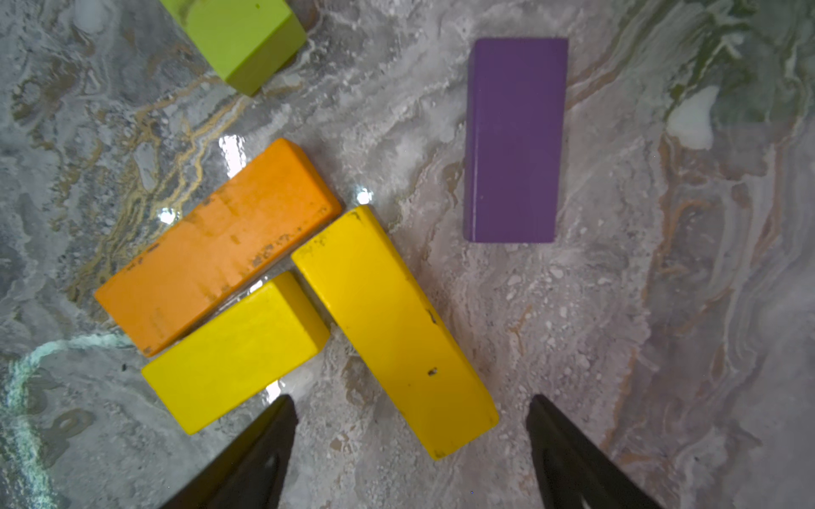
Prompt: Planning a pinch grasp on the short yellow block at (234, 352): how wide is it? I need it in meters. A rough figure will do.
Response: 0.03 meters

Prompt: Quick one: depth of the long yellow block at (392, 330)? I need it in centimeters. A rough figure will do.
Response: 10 centimeters

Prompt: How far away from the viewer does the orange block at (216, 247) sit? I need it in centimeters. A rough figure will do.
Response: 10 centimeters

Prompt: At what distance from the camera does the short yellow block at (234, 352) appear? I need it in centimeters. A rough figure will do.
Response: 10 centimeters

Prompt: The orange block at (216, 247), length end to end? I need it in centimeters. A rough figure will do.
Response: 9 centimeters

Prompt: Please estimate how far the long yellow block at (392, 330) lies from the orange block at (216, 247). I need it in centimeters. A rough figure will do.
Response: 7 centimeters

